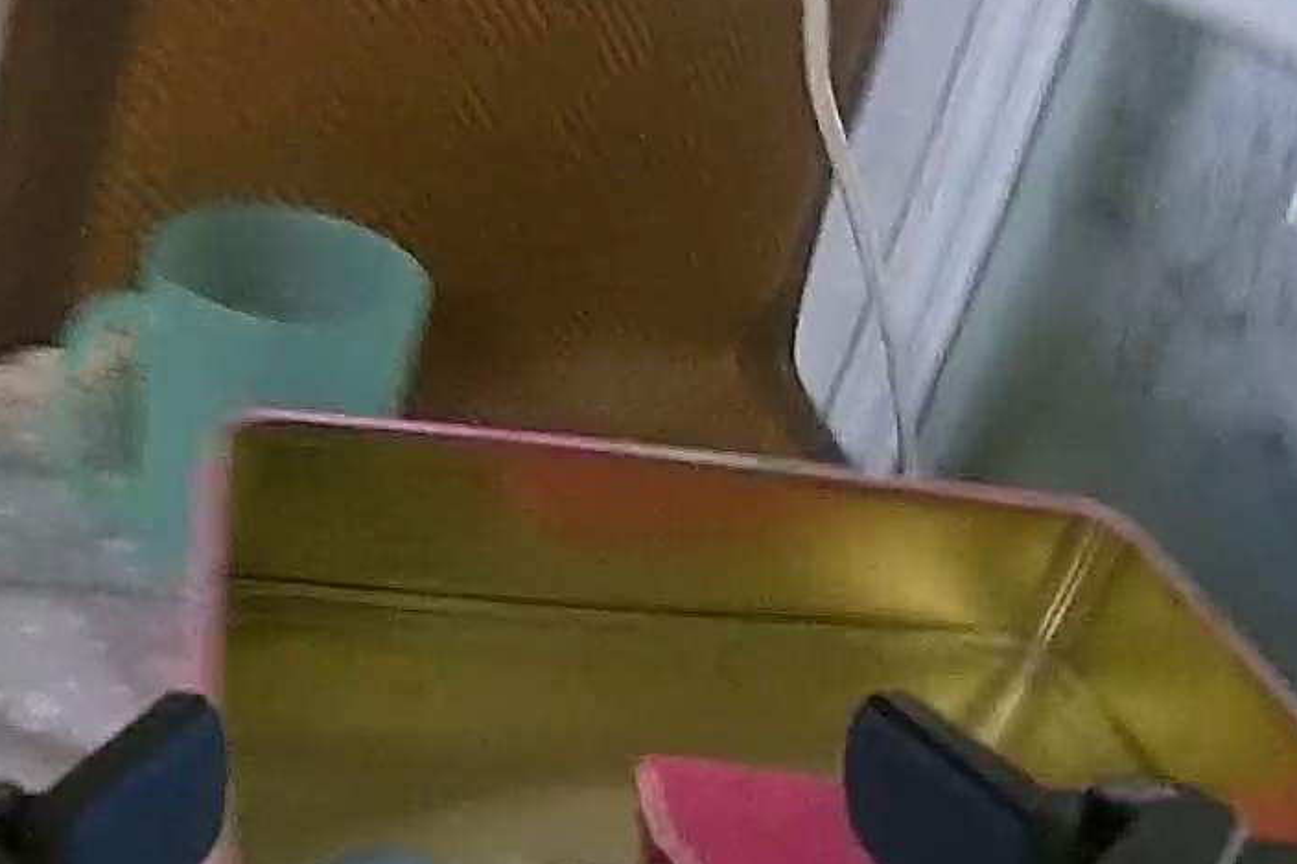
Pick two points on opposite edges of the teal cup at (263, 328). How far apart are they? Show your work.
True span: about 10.7 cm
Edge pixels: (86, 453), (390, 241)
Span in the image = sqrt((390 - 86)^2 + (453 - 241)^2) = 371 px
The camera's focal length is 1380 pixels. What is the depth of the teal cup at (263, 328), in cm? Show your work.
Depth = focal length * true span / span in the image = 1380 * 10.7 / 371 = 39.8 cm
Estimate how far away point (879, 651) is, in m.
0.427
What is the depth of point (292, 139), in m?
0.373
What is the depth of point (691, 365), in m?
0.511
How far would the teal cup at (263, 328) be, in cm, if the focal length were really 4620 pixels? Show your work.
Depth = focal length * true span / span in the image = 4620 * 10.7 / 371 = 133.2 cm
